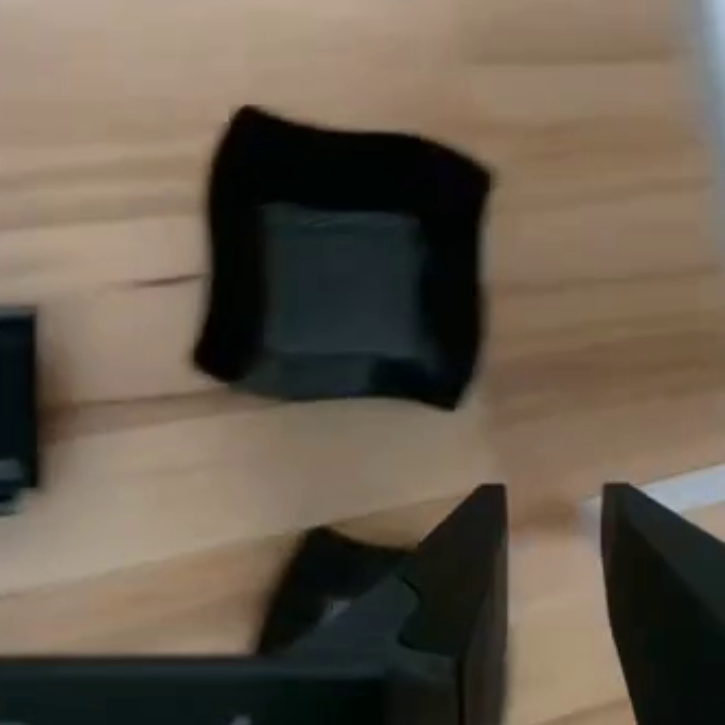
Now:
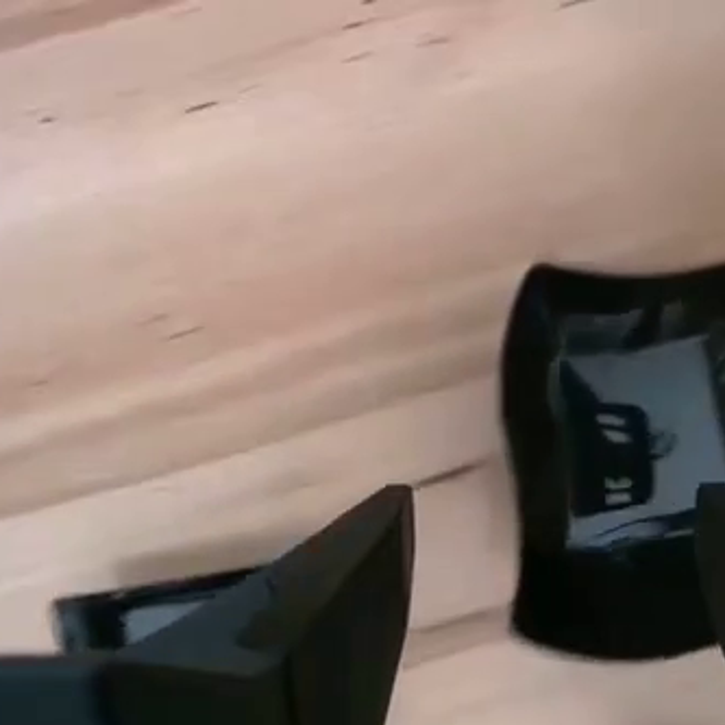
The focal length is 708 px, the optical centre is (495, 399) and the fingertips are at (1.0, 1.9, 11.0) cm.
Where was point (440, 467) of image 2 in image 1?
[157, 274]
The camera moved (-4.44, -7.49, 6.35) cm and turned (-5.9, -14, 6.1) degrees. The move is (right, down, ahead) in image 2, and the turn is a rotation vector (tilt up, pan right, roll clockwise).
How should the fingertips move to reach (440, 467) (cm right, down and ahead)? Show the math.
Match in image 1: (157, 274)
Lens distortion: small
With the camera's turn undone = (157, 274) rotated by (5.9, 14, -6.1) degrees = (332, 236)
Disparity in y = 236 - 467 = -231 px
Pixels from centre = 236 - 399 = -163 px
Depth = (focal length * move down - pixels from centre * move ahead) / disparity = (708 * (-7.49) - (-163) * 6.35) / (-231) = (-5302.92 - (-1035.05)) / (-231) = -4267.87 / (-231) = 18.5 cm
Right of the camera = (x - centre x) * depth / focal length = (440 - 495) * 18.5 / 708 = -1.4 cm
Down from the camera = (y - centre y) * depth / focal length = (467 - 399) * 18.5 / 708 = 1.8 cm
From the fingertips = (right, down, depth) - fingertips = (-1.4, 1.8, 18.5) - (1.0, 1.9, 11.0) = (-2.4, -0.1, 7.5) cm
If I closed now, would that point be between the fingertips? no
